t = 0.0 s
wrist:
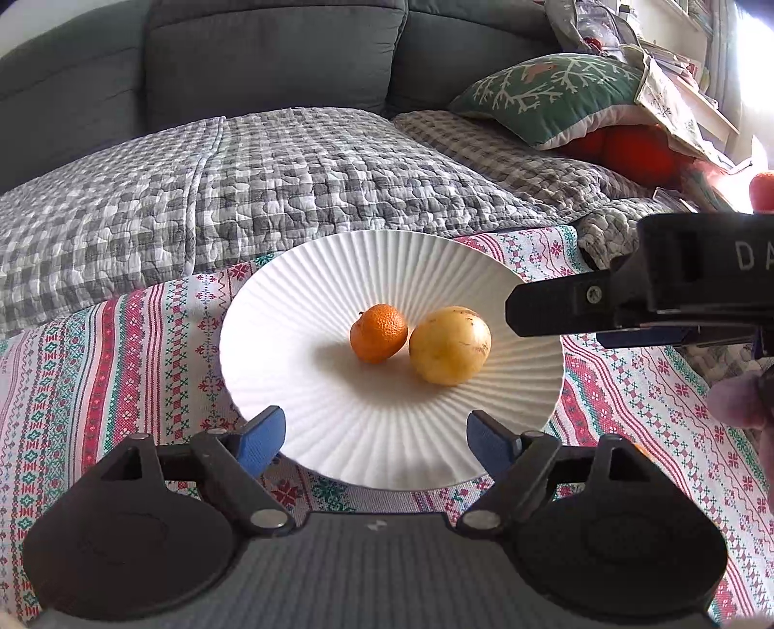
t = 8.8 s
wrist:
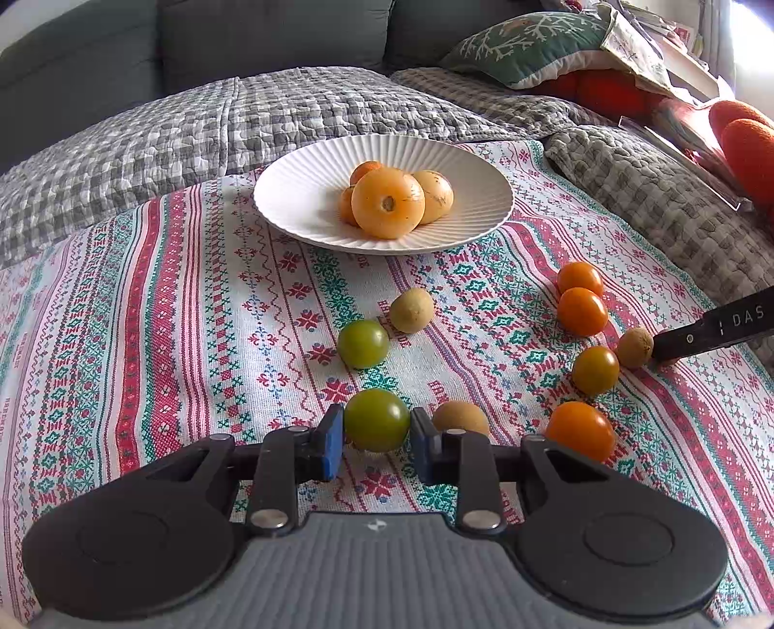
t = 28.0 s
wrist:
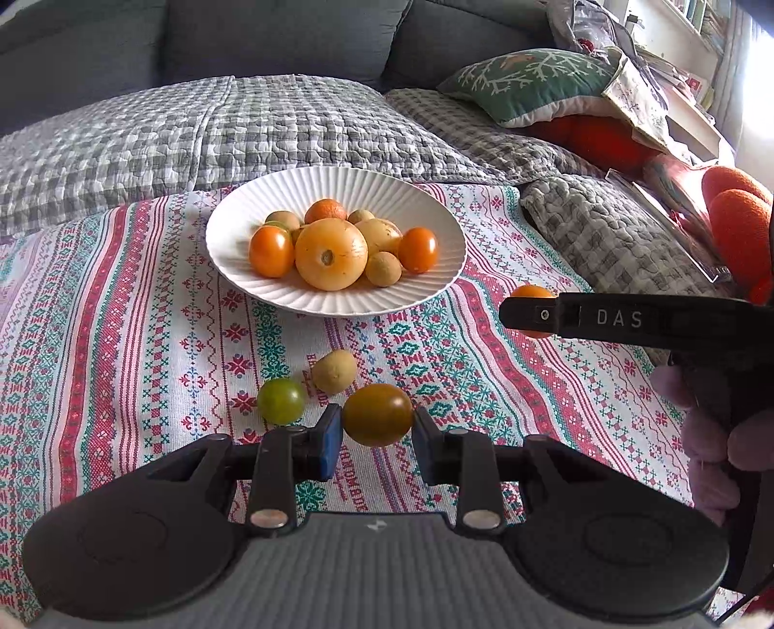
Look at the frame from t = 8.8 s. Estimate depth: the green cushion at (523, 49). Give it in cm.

42.7 centimeters.

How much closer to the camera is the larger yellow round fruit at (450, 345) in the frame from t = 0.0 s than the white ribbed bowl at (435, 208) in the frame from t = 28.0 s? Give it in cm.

12.2 centimeters.

